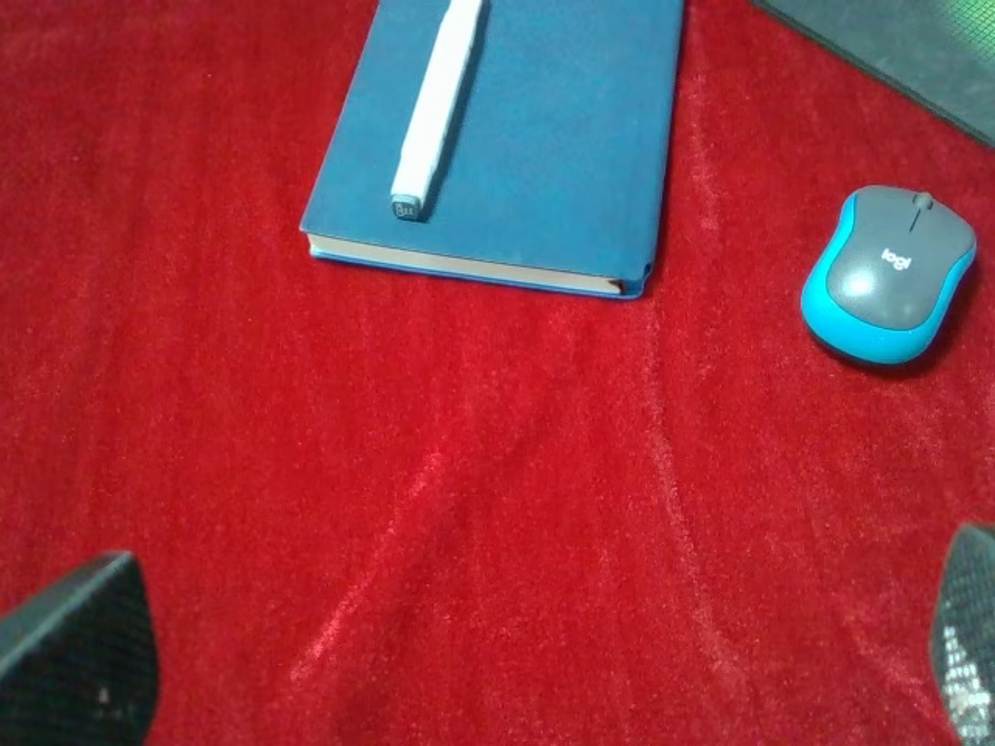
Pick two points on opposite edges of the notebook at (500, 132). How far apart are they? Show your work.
Actual span ~ 15.7 cm
Edge pixels: (341, 114), (666, 151)
Apparent span = sqrt((666 - 341)**2 + (151 - 114)**2) = 327 px
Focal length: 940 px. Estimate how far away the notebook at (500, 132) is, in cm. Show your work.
Distance = focal length * actual span / apparent span = 940 * 15.7 / 327 = 45.1 cm
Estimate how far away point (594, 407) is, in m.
0.394
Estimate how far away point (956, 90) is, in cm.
48.1
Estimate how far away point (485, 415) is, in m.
0.393
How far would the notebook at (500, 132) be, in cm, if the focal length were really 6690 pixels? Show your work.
Distance = focal length * actual span / apparent span = 6690 * 15.7 / 327 = 321.2 cm
